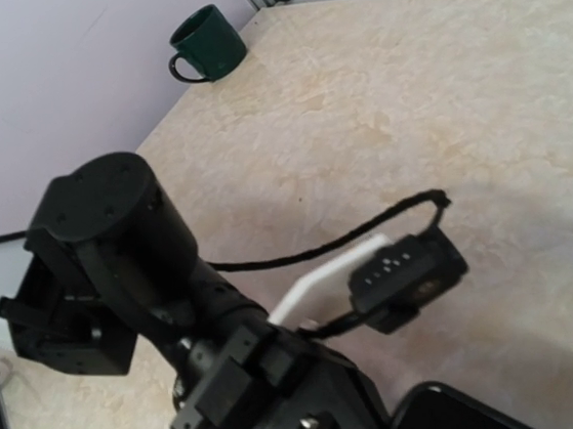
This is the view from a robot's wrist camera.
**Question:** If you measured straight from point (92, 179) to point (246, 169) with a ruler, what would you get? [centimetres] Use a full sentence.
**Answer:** The real-world distance between point (92, 179) and point (246, 169) is approximately 33.4 centimetres.

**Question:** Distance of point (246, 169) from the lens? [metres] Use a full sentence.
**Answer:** Point (246, 169) appears at a camera distance of 0.571 metres.

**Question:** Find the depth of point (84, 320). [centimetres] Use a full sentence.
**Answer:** Relative to the camera, point (84, 320) sits at a depth of 28.3 centimetres.

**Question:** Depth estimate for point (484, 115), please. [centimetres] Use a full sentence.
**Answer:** Point (484, 115) is at a depth of 40.4 centimetres.

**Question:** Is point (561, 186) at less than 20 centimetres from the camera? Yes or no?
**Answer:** no

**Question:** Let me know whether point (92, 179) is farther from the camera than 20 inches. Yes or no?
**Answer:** no

